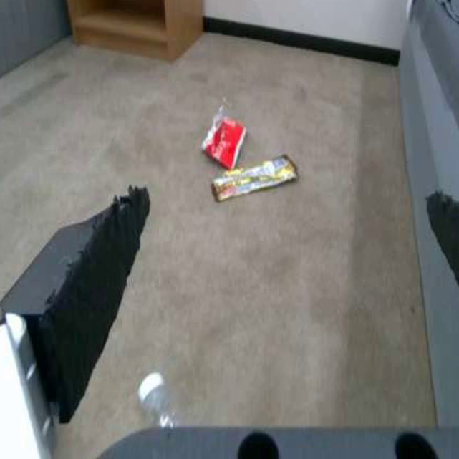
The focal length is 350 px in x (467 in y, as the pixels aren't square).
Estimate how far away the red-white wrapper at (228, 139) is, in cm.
87.0
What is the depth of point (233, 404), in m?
0.499
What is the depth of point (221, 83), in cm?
119.2
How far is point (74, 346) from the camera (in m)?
0.079
